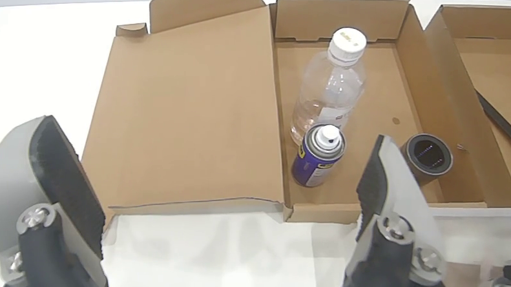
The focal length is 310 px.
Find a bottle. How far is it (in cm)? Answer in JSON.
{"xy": [333, 84], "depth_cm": 30.3}
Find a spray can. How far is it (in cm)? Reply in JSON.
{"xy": [321, 148], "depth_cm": 31.2}
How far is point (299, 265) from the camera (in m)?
0.355
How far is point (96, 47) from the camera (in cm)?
53.3
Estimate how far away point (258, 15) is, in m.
0.466
